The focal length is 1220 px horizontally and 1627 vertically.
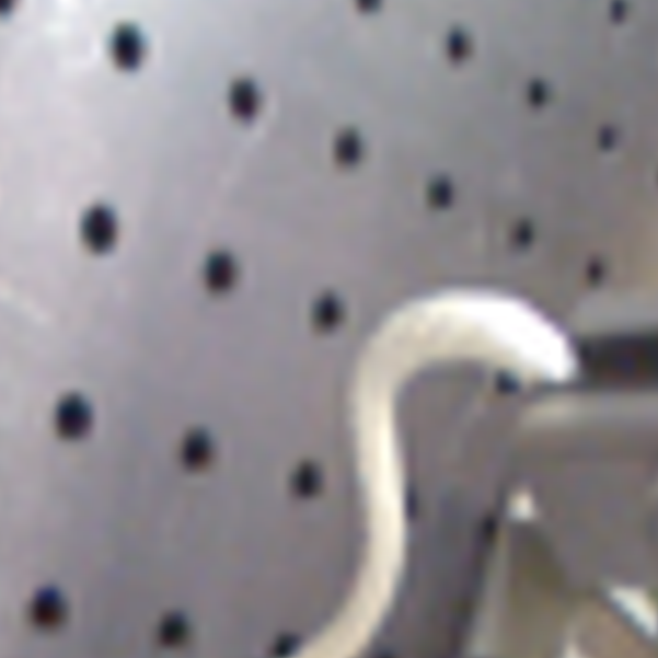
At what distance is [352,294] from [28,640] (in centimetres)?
8.1

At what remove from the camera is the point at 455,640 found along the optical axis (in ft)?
0.83

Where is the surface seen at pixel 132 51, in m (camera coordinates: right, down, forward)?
(-0.036, -0.038, 0.218)

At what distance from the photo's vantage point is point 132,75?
0.685 ft

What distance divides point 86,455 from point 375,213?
7.1 cm

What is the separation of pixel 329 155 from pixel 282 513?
5.2cm

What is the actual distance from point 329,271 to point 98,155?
0.05 metres

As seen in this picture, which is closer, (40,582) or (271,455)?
(40,582)

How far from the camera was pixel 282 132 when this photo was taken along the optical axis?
227 mm

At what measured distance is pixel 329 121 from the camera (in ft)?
0.77

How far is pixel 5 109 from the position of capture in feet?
0.64

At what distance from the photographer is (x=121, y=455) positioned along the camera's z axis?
0.21m

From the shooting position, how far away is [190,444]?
0.749ft

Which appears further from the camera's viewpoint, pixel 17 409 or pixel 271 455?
pixel 271 455

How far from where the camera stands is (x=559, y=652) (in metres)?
0.23

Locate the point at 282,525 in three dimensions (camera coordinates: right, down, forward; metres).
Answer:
(-0.009, 0.028, 0.226)

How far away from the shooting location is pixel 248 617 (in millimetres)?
221

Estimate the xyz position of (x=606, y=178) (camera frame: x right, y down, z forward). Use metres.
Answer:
(0.065, -0.027, 0.282)

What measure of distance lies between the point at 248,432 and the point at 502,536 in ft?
0.21

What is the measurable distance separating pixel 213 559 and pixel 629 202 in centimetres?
12.9
